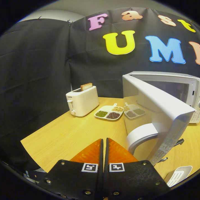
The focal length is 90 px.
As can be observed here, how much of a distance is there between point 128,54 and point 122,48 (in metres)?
0.095

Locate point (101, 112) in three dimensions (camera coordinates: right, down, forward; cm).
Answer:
(0.9, 8.5, 55.2)

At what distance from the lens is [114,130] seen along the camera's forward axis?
37.2 cm

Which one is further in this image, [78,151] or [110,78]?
[110,78]

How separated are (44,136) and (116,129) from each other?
14.60 inches

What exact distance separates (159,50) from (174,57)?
15.0 centimetres

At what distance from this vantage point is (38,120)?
2.230 feet

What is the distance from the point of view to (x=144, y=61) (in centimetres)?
63.5

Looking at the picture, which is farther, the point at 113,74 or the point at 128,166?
the point at 113,74

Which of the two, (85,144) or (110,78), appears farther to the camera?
(110,78)

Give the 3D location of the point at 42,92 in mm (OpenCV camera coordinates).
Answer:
(-528, -79, 706)

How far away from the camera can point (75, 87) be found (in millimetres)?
994

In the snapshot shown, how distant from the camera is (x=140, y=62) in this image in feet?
2.145

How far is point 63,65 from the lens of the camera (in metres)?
0.849

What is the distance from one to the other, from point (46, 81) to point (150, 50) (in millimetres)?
970

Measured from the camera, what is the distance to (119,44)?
0.668 metres

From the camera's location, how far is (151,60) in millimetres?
597
